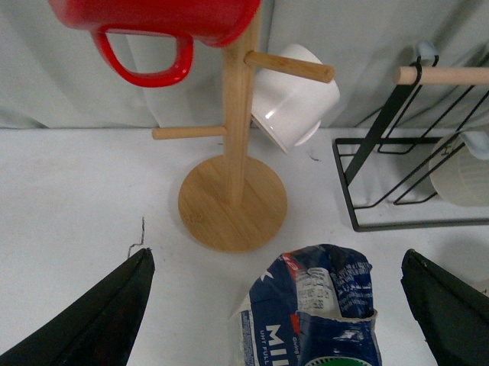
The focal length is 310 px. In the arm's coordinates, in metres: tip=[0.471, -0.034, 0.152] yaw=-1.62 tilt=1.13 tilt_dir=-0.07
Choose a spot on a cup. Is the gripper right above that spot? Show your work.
Cup: at (215, 22)
Going straight down, the gripper lands at: (242, 324)
Gap right in the image ≈ -0.024 m
Gap up in the image ≈ 0.086 m
Image right, in the arm's axes = (cos(yaw), sin(yaw)) = (cos(-1.62), sin(-1.62)) = (-0.049, -0.999)
Image up, in the arm's axes = (-sin(yaw), cos(yaw)) = (0.999, -0.049)
Move = gap right × image right + gap up × image up = -0.024 × (-0.049, -0.999) + 0.086 × (0.999, -0.049) = (0.087, 0.020) m
Target = tip + move = (0.471, -0.034) + (0.087, 0.020) = (0.558, -0.014) m
Distance to move = √(0.087² + 0.020²) = 0.089 m
Lined up (within 0.02 m)? 0.089 ≥ 0.02, so no
